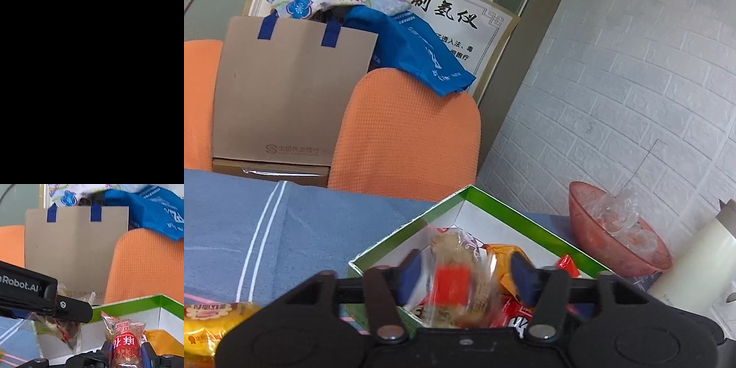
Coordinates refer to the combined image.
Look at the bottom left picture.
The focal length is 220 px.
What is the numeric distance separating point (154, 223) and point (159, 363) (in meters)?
0.580

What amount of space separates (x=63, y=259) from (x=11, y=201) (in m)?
0.638

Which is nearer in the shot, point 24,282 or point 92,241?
point 24,282

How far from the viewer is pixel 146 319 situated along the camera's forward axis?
33.3 centimetres

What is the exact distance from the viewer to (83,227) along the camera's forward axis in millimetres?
777

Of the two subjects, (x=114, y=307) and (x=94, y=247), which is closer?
(x=114, y=307)

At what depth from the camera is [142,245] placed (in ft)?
2.086

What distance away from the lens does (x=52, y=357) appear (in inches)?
10.94

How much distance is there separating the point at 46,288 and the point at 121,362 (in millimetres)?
63

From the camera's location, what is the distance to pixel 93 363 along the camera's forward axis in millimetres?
92

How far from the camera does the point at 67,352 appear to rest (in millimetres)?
289

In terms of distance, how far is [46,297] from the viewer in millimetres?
130

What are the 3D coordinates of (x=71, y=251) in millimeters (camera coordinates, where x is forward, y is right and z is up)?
(801, -78, 91)

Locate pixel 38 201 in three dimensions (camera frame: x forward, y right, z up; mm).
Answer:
(1100, -301, 401)

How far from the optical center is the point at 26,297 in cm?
12.0

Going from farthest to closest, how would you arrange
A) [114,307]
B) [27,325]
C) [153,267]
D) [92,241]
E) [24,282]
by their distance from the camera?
[92,241] > [153,267] > [27,325] > [114,307] > [24,282]

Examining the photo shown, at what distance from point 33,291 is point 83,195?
687mm
